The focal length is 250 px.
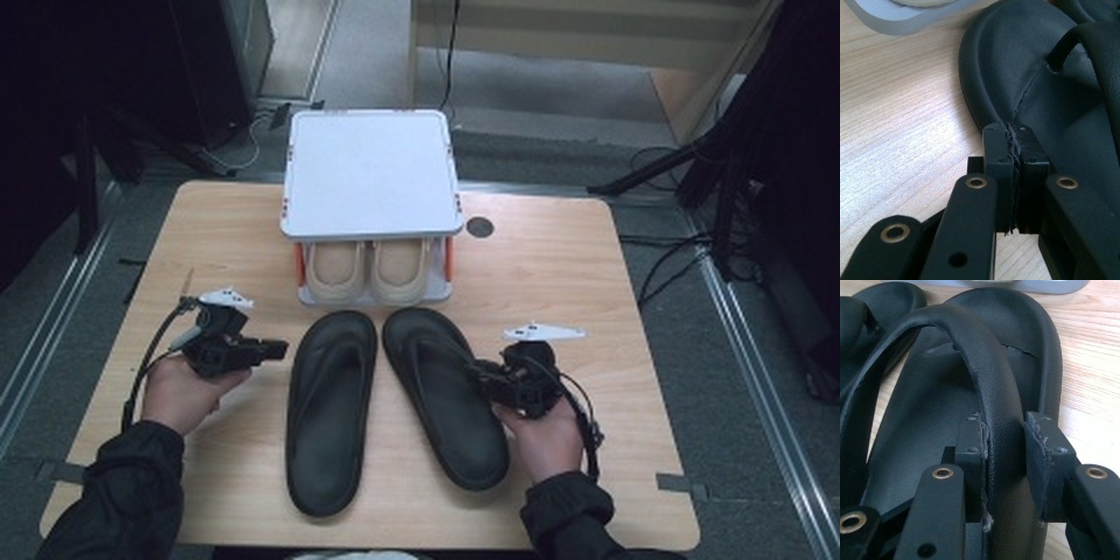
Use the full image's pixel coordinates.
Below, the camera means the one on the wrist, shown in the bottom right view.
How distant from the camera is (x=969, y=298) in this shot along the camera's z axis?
8.45 inches

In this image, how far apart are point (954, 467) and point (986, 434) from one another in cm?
2.0

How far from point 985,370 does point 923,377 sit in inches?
4.11

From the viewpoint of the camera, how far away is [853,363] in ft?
0.706

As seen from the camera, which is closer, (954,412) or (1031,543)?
(1031,543)

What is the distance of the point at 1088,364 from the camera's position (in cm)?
17.0

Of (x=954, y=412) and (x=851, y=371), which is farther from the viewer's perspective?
(x=851, y=371)

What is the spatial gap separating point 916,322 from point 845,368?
10.4cm

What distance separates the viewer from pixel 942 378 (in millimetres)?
183

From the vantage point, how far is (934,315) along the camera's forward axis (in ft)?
0.415

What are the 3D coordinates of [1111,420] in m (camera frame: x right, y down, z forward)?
(0.079, 0.000, 0.150)

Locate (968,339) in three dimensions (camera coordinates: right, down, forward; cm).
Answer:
(-0.4, -3.3, 10.3)

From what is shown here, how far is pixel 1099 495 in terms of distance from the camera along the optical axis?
0.060 metres

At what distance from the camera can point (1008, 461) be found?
0.088 metres

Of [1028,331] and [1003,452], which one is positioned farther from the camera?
[1028,331]

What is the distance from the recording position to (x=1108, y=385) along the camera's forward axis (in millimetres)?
160

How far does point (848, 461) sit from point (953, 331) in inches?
4.47

